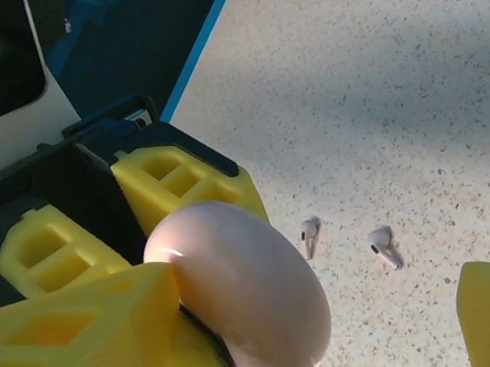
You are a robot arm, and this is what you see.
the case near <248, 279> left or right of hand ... left
